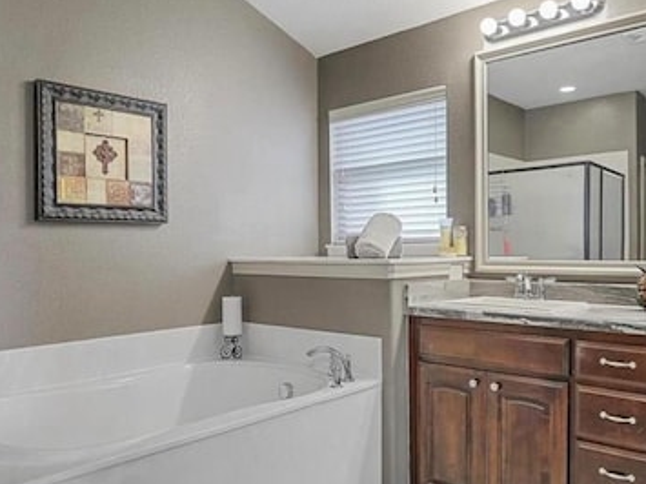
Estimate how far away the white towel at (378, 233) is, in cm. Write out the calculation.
Edges: (354, 244), (401, 244)
True size ≈ 22.1 cm
Size in pixels = 401 - 354 = 47 px
Focal length ≈ 620 px
Distance = focal length × true size / size in pixels = 620 × 22.1 / 47 = 291.5 cm
